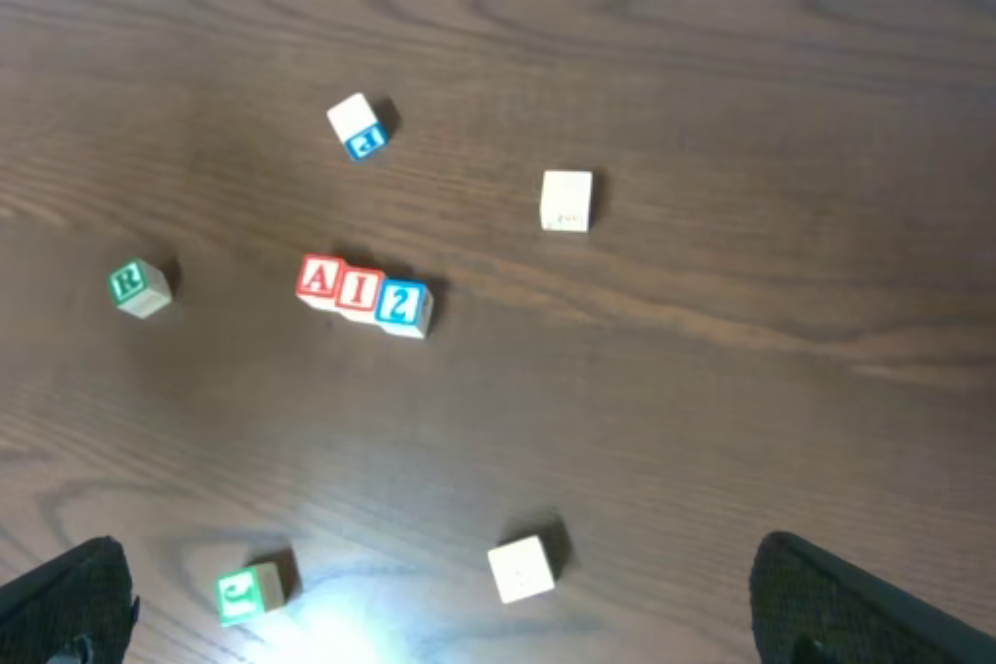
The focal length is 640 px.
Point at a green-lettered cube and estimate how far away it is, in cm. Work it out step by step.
Position in the image: (136, 282)
Opposite edges: (126, 267), (153, 312)
Span in pixels = √((153 − 126)² + (312 − 267)²) = 52 px
Physical span ≈ 3.8 cm
Depth = focal length × physical span ÷ span in pixels = 640 × 3.8 ÷ 52 = 46.8 cm
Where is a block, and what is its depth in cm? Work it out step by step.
Position in the image: (518, 560)
Opposite edges: (494, 578), (548, 560)
Span in pixels = √((548 − 494)² + (578 − 560)²) = 57 px
Physical span ≈ 3.3 cm
Depth = focal length × physical span ÷ span in pixels = 640 × 3.3 ÷ 57 = 37.1 cm
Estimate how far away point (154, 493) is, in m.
0.459
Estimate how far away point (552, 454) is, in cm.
40.3
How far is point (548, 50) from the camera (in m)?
0.472
